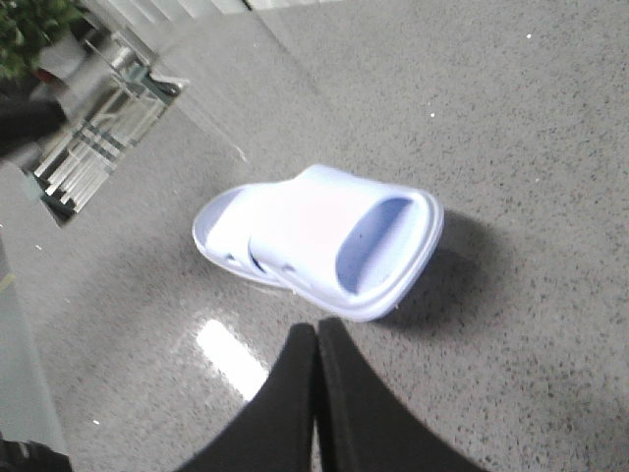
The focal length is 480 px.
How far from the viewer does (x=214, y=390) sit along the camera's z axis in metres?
0.393

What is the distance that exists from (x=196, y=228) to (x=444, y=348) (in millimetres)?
276

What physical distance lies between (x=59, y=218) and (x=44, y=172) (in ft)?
1.049

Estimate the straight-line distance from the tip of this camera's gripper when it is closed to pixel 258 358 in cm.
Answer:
28.3

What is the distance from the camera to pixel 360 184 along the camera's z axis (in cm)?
30.4

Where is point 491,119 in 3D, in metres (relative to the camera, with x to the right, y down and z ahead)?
(0.142, -0.087, 0.395)

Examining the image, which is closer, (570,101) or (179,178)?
(570,101)

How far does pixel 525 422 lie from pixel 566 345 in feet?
0.156

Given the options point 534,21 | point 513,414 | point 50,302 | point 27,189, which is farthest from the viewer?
point 27,189

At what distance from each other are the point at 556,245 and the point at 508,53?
0.210 m

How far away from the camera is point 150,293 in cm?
53.3

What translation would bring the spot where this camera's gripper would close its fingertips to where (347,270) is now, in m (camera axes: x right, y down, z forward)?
(0.017, -0.005, 0.165)

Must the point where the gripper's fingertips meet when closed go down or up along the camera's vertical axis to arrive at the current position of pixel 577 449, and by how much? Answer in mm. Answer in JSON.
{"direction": "down", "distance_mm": 77}

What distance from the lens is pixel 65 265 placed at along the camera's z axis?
2.293 feet

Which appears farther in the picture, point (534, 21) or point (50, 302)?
point (50, 302)

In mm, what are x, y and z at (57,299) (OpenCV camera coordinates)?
(-350, 99, 652)

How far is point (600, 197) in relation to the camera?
0.305 m

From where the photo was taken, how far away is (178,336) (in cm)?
45.9

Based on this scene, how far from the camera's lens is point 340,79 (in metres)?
0.572

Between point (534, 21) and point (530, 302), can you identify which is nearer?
point (530, 302)

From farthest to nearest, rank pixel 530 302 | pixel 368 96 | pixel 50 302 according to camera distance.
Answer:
pixel 50 302 → pixel 368 96 → pixel 530 302

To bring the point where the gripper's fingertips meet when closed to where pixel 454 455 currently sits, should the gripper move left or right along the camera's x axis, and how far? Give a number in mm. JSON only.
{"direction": "right", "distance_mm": 17}

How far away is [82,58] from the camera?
153.8 centimetres

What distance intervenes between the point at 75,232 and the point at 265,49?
0.411 m

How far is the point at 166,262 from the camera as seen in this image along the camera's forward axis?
551 mm

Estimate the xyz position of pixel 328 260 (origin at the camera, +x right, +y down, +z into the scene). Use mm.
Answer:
(6, 20, 283)

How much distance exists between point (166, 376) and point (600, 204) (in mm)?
371
